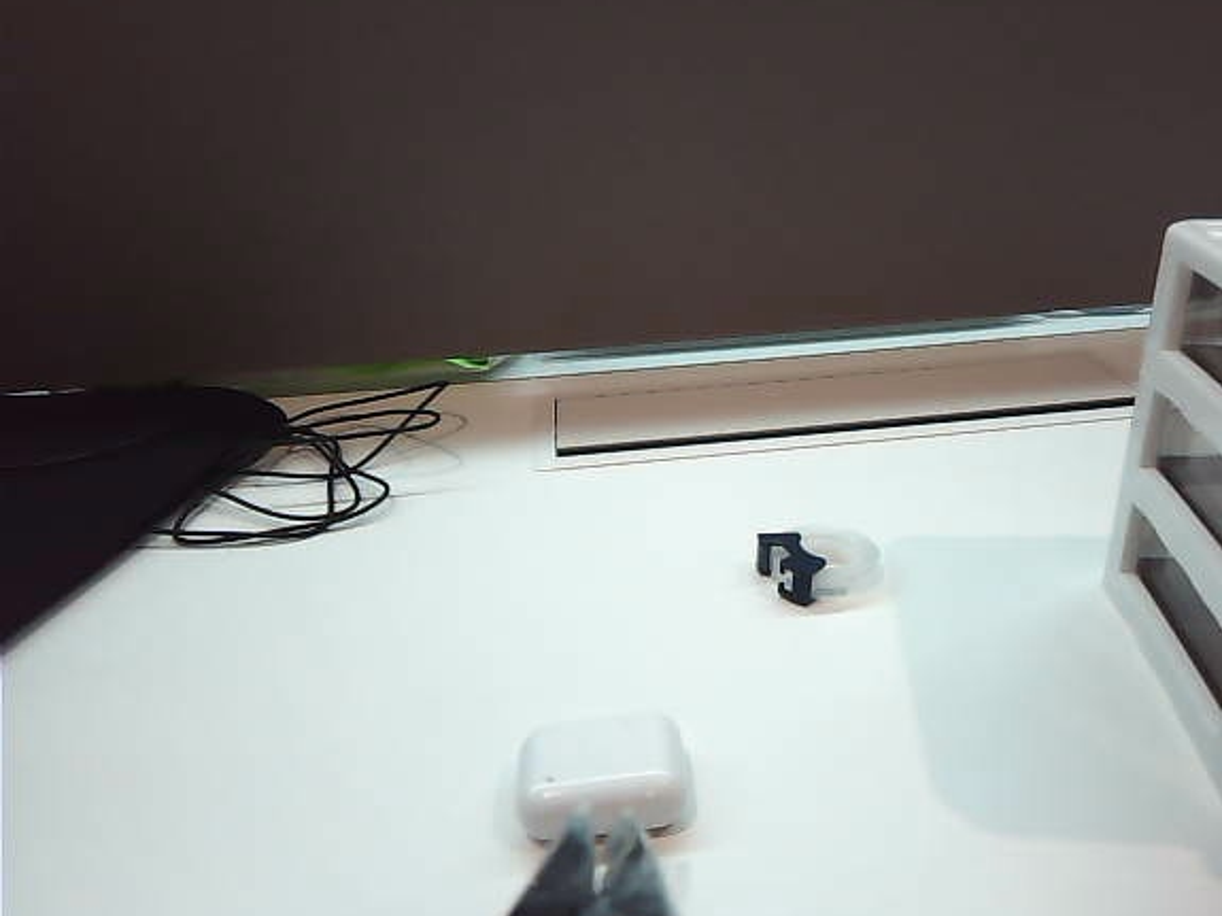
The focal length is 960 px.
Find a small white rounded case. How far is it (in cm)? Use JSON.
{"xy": [608, 776], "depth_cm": 30.8}
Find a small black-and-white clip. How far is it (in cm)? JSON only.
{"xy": [817, 568], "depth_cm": 42.6}
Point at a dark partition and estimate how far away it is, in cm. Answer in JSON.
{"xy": [638, 149], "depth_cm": 61.6}
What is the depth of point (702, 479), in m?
0.541
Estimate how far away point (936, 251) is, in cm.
67.6
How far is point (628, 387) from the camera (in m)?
0.670
